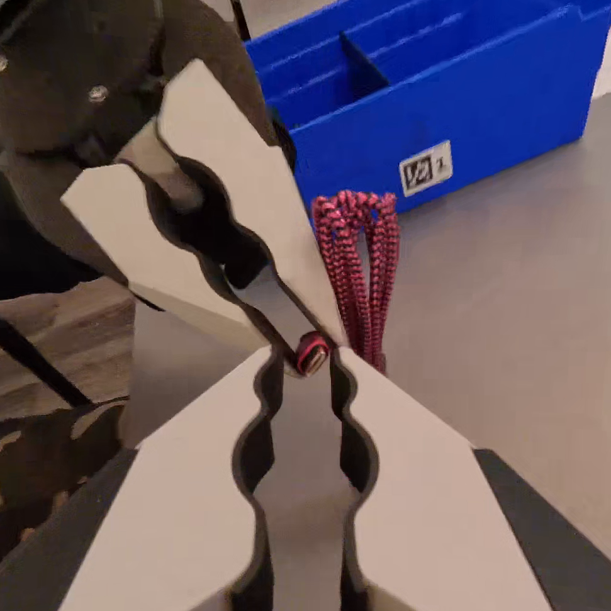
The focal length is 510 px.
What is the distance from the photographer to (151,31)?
185 millimetres

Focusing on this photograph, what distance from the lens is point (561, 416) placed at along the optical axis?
26.5cm

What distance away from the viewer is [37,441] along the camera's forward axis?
40.0 centimetres

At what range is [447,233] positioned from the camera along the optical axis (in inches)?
15.98

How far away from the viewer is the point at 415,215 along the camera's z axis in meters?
0.435

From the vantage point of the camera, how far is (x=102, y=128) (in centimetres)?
18.9

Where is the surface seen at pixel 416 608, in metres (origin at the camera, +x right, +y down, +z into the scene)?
(0.015, 0.040, 0.060)

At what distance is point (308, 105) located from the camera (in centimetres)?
56.9

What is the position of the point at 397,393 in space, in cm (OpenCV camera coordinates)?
(2.0, 2.0, 10.9)

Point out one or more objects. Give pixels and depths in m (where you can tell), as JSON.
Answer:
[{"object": "pink plug", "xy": [309, 353], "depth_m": 0.157}, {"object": "blue bin", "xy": [490, 110], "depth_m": 0.396}, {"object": "braided cable", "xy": [356, 263]}]

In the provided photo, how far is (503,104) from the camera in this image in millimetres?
397
